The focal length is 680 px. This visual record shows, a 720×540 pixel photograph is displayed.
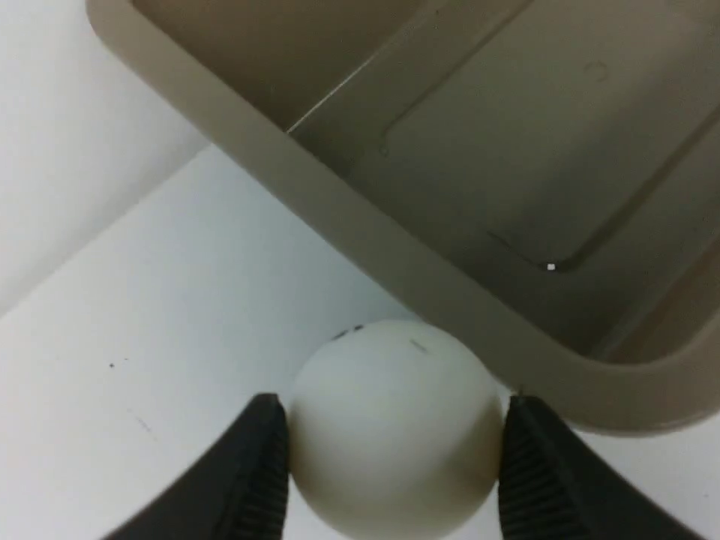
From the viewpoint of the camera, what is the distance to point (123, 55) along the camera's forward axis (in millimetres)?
207

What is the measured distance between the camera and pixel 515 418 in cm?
10.6

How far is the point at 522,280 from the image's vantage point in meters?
0.25

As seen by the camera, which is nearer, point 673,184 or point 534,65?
point 673,184

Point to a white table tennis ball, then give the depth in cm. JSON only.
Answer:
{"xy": [393, 427], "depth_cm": 10.6}

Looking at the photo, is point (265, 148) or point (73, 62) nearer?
point (265, 148)

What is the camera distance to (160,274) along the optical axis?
28.3cm

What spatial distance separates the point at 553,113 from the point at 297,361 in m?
0.15

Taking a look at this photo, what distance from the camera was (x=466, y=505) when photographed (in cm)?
10.9

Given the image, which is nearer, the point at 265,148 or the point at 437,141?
the point at 265,148

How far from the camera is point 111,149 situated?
0.885 feet

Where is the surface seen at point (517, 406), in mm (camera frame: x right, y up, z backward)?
(26, -22, -109)

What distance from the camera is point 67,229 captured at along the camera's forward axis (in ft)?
0.92

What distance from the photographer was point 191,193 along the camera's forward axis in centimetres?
30.1

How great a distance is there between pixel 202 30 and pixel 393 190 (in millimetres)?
95

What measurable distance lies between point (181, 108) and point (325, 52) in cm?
10.5

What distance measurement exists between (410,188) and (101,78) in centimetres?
12.2

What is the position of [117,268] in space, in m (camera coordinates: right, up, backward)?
(-0.101, 0.000, -0.287)
